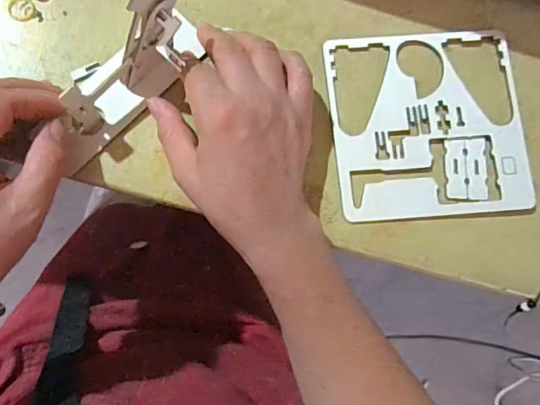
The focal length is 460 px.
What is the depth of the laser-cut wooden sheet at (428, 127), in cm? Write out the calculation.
Edges: (331, 127), (523, 127)
Real size ≈ 14.6 cm
Size in pixels = 523 − 331 = 192 px
Distance from the camera = focal length × real size ÷ size in pixels = 460 × 14.6 ÷ 192 = 35.0 cm
